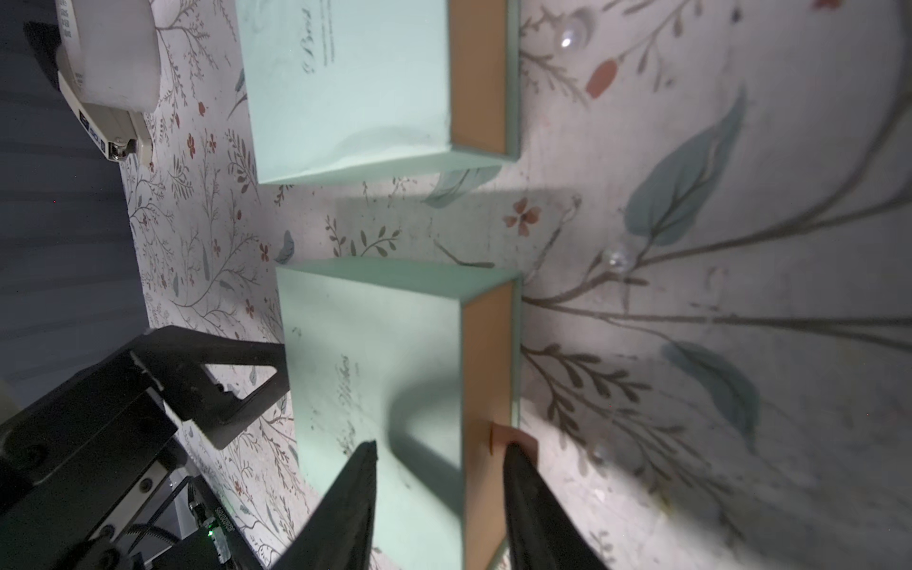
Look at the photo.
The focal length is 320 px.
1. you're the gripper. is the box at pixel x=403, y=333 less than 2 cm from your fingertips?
no
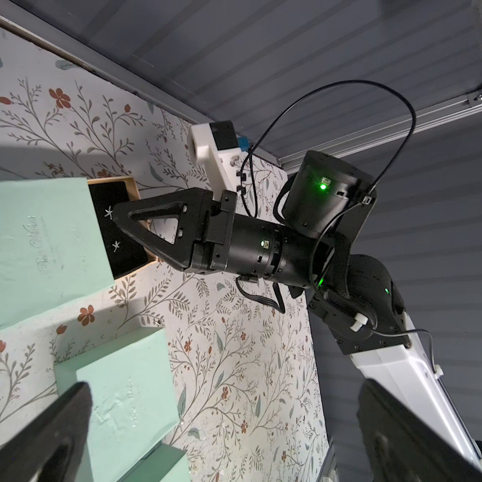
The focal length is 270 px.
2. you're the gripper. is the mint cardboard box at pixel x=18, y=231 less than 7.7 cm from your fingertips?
no
